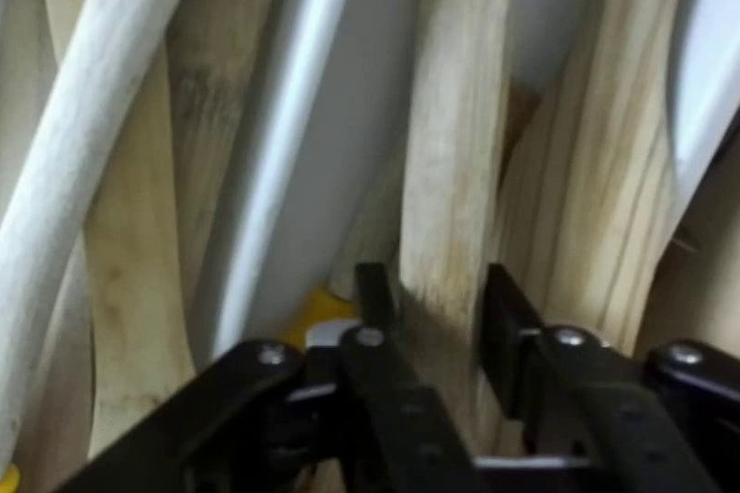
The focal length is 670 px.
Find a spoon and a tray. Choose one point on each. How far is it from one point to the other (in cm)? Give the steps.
Spoon: at (458, 115), depth ~ 15.1 cm
Tray: at (282, 151), depth ~ 14.9 cm
Offset across the image ~ 4.0 cm
Depth offset = 15.1 - 14.9 = 0.2 cm
Distance = sqrt(offset across the image**2 + depth offset**2) = sqrt(4.0**2 + 0.2**2) = 4.0 cm
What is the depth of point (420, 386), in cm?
10.4
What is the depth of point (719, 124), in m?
0.158
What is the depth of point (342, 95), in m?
0.172
